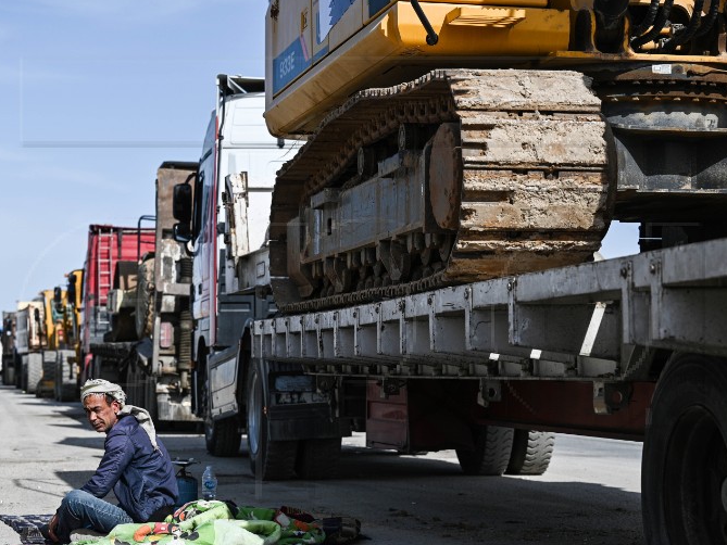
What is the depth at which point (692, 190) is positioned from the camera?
24.7 ft

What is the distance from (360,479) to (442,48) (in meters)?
5.81

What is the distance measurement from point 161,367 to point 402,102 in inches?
455

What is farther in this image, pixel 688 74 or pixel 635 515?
pixel 635 515

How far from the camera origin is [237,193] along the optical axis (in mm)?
14209

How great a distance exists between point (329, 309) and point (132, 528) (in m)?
3.34

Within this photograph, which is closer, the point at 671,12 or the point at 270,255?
the point at 671,12

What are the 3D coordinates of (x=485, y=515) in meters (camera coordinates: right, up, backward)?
(0.88, -1.76, -10.01)

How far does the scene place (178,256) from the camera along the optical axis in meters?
19.8

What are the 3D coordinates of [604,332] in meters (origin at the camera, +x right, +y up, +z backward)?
(0.97, -0.24, -5.57)

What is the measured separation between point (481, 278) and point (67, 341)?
30208 mm

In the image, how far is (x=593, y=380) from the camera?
238 inches

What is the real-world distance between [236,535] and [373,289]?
238cm

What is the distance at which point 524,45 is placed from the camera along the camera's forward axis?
7.94 meters

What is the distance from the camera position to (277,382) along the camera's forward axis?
12.1 metres

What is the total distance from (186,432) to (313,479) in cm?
889

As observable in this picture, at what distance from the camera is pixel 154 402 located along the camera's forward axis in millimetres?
19652

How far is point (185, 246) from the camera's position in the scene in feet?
58.5

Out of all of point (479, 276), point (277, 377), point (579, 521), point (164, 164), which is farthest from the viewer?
point (164, 164)

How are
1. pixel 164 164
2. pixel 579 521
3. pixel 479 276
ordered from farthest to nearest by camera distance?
pixel 164 164 → pixel 579 521 → pixel 479 276

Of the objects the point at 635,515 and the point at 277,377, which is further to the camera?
the point at 277,377

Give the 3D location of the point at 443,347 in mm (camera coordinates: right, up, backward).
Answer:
(408, -383, -7016)

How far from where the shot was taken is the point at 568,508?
34.2ft
